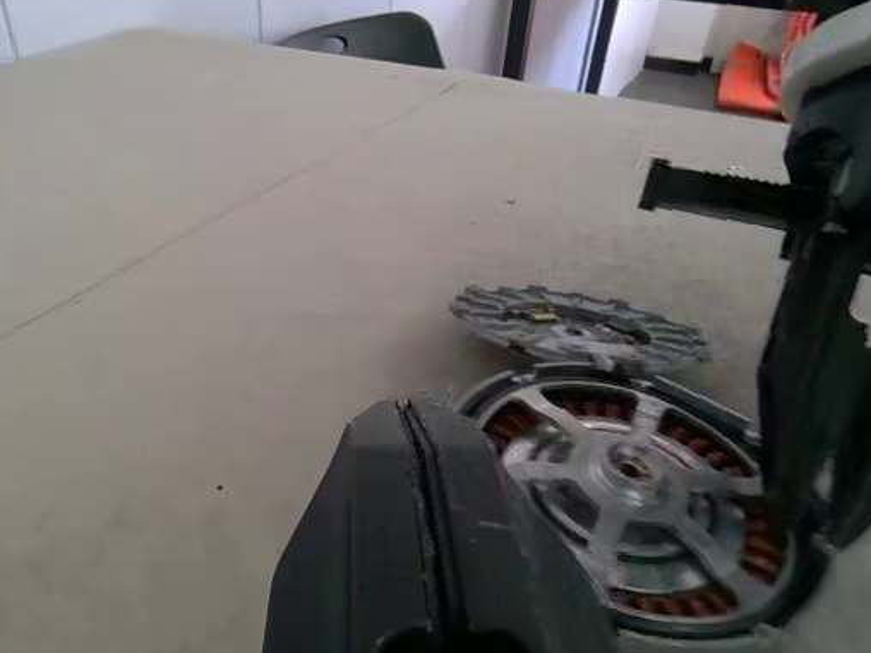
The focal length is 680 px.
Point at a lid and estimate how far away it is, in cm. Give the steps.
Pixel: (580, 321)
Endpoints: (451, 309), (710, 352)
Apparent span = √((710 − 451)² + (352 − 309)²) = 263 px
Actual span ≈ 9.3 cm
Distance = focal length × actual span / apparent span = 680 × 9.3 / 263 = 24.0 cm
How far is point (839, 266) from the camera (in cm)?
15.0
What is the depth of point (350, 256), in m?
0.318
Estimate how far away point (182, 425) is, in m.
0.216
